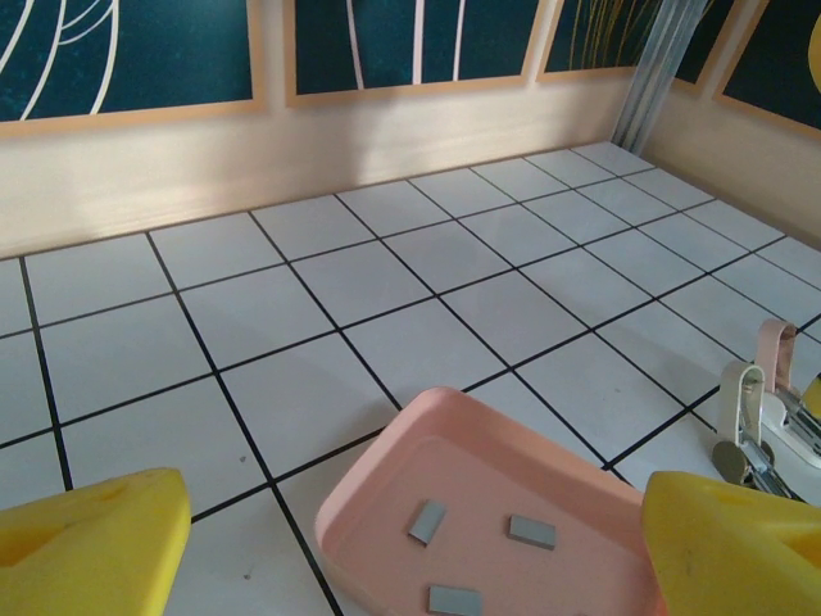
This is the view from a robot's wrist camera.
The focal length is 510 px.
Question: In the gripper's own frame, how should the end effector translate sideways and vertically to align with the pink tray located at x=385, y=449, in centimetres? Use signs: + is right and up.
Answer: [-1.6, -13.4]

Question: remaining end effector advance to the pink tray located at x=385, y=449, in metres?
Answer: 0.163

